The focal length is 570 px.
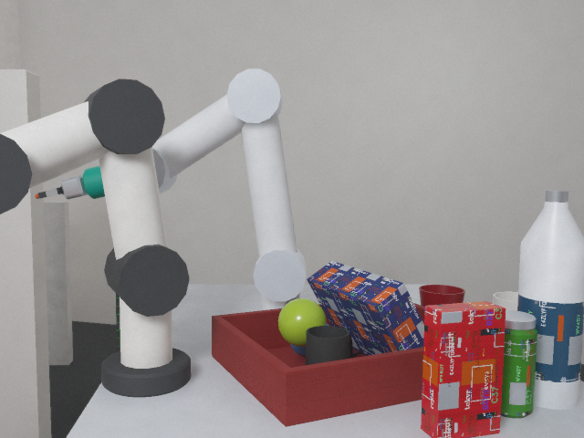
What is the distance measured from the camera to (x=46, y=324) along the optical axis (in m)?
1.739

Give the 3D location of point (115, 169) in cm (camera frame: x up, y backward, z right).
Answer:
(7.3, -81.9, -25.8)

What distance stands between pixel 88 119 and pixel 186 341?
50.5cm

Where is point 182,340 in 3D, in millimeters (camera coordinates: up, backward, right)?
(-240, -1109, -217)

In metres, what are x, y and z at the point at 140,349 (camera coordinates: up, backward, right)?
(-0.200, -0.857, -0.232)

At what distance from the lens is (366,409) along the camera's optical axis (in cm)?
81.7

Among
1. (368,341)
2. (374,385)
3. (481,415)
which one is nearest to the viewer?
(481,415)

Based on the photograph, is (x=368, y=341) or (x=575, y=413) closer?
(x=575, y=413)

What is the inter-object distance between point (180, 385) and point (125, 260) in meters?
0.214

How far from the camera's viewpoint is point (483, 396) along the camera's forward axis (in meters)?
0.747

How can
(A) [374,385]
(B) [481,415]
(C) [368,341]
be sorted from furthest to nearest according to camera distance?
(C) [368,341] → (A) [374,385] → (B) [481,415]

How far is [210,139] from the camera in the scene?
1.093 metres

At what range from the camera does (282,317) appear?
0.918 meters

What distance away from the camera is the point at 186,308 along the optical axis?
4.432ft

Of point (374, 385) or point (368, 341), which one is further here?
point (368, 341)

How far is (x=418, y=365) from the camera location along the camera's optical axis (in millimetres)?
853

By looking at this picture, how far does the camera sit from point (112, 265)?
0.865 meters

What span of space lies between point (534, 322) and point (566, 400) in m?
0.139

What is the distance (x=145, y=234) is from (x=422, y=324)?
0.454 meters

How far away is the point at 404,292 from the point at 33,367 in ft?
4.131

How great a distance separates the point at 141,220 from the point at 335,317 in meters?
0.411

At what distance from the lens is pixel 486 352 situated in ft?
2.433
